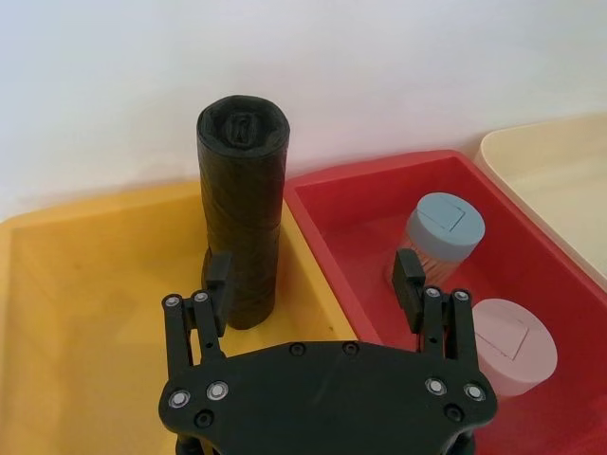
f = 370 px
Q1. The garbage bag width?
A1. Approximately 42 mm.

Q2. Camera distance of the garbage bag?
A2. Approximately 185 mm.

